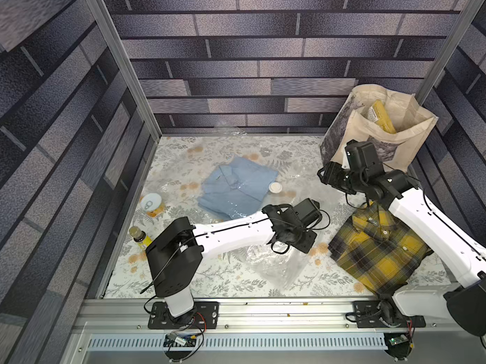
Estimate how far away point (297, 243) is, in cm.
70.7
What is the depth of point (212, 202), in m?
0.97
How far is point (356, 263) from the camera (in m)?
0.82
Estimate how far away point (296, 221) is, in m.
0.63
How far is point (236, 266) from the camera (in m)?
0.85
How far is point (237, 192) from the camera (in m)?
1.01
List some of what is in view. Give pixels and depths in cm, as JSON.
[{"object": "white round tape roll", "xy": [150, 202], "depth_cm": 93.4}]
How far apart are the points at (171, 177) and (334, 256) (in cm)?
72.0
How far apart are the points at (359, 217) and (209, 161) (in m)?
0.67
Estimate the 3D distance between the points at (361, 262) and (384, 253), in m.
0.08
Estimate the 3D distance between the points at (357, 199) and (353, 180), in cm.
42.1
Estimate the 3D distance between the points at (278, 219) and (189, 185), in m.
0.58
